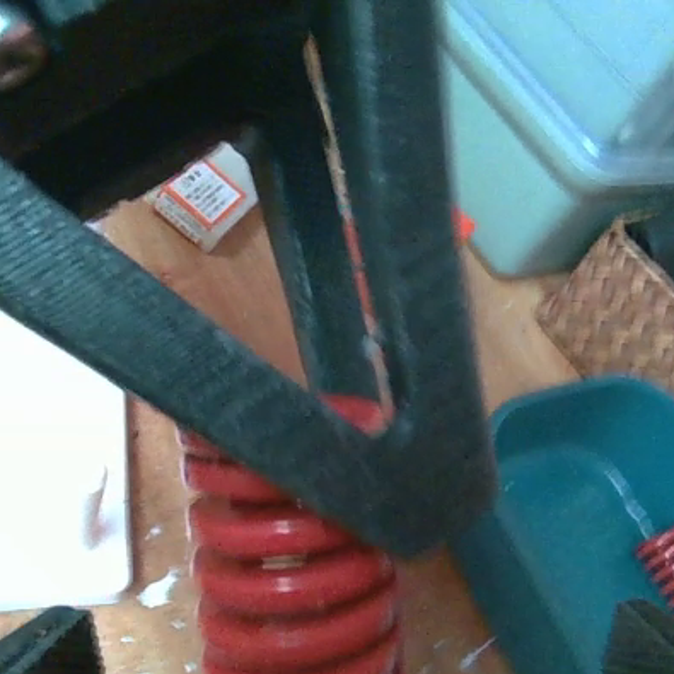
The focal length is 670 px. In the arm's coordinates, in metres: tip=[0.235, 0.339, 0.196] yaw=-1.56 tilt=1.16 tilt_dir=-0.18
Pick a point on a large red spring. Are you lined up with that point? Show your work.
Large red spring: pixel (301, 632)
Where the gripper would land if it went straight down: (352, 634)
Gap right in the image ≈ -0.012 m
Gap up in the image ≈ -0.005 m
Image right, in the arm's axes = (cos(yaw), sin(yaw)) = (cos(-1.56), sin(-1.56)) = (0.011, -1.000)
Image up, in the arm's axes = (-sin(yaw), cos(yaw)) = (1.000, 0.011)
Move = gap right × image right + gap up × image up = -0.012 × (0.011, -1.000) + (-0.005) × (1.000, 0.011) = (-0.005, 0.012) m
New position = tip + move = (0.235, 0.339) + (-0.005, 0.012) = (0.230, 0.351) m
Length of the move = √((-0.005)² + 0.012²) = 0.013 m
Lined up (within 0.02 m)? 0.013 < 0.02, so yes
